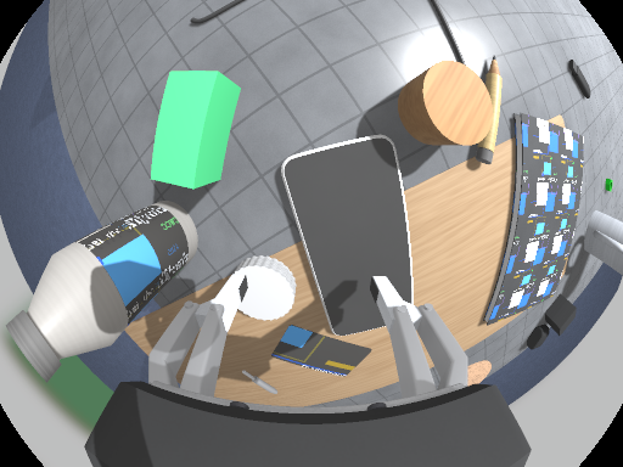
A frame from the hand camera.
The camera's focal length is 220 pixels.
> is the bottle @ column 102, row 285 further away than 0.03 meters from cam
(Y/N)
Y.
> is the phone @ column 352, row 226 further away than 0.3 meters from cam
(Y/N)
N.
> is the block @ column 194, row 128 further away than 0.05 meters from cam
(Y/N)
Y.
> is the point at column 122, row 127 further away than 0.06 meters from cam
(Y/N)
Y.
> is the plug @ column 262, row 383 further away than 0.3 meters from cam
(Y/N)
N.
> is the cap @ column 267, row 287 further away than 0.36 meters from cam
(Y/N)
N.
